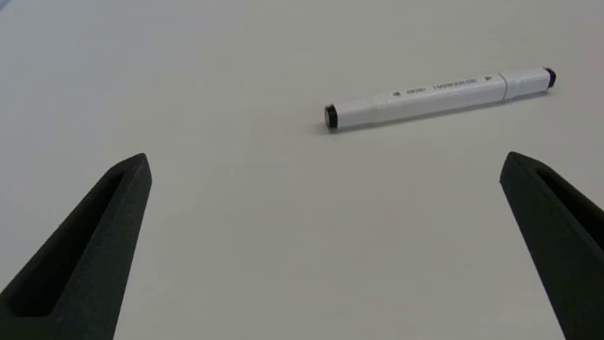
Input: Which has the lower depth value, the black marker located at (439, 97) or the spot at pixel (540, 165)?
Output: The spot at pixel (540, 165), by the look of it.
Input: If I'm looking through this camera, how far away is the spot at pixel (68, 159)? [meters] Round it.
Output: Approximately 0.29 meters.
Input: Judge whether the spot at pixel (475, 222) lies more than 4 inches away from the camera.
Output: Yep
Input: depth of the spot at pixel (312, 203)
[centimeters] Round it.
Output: That's 25 centimeters.
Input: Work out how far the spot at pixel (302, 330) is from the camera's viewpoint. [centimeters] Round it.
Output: About 19 centimeters from the camera.
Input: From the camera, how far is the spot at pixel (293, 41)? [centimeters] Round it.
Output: 39 centimeters or so.
